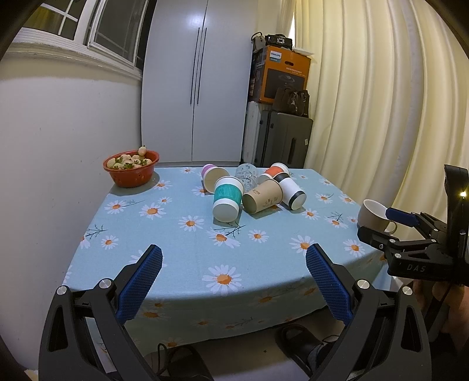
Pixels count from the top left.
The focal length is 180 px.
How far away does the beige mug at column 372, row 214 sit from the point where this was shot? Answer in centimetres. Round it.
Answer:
36
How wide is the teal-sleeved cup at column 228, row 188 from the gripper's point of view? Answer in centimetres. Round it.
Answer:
6
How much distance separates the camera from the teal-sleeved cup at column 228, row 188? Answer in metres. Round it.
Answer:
0.40
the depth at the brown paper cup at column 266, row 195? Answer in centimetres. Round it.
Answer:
42
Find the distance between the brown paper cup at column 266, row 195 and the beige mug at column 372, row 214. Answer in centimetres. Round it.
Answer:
28
